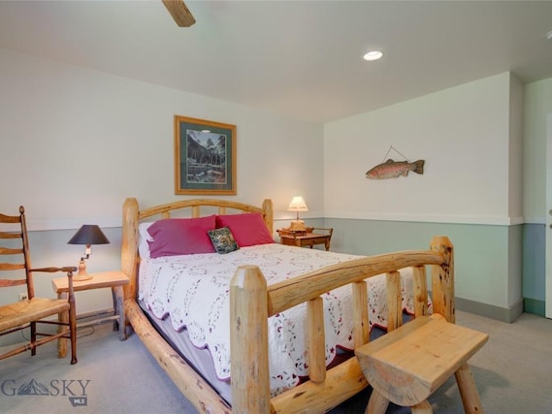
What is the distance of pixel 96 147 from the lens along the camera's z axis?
2825mm

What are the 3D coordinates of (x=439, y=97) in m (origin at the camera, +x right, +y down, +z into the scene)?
(1.85, -1.24, 3.31)

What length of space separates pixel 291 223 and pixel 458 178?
81.3 inches

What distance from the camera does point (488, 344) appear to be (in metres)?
2.37

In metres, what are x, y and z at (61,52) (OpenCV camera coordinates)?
(-1.77, -1.27, 2.50)

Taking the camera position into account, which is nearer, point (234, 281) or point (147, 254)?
point (234, 281)

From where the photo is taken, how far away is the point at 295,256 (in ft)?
8.22

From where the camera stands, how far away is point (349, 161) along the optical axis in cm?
431

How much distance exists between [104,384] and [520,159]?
414cm

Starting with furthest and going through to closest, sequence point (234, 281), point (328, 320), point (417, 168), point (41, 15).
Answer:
point (417, 168), point (41, 15), point (328, 320), point (234, 281)

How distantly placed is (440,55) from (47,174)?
11.6 ft

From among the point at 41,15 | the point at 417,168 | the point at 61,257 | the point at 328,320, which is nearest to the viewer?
the point at 328,320

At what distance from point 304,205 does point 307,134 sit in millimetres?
1163

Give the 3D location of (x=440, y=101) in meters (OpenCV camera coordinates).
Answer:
(1.86, -1.19, 3.30)

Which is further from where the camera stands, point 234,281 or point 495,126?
point 495,126

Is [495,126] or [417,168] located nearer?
[495,126]

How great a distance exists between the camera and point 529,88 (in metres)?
3.05

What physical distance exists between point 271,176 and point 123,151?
1.81 m

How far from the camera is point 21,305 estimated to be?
2.10 meters

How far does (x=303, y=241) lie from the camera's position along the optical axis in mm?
3734

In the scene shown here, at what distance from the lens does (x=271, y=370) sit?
1192 millimetres

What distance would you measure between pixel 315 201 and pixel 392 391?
3.52m

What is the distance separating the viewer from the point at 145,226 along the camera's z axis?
287 centimetres
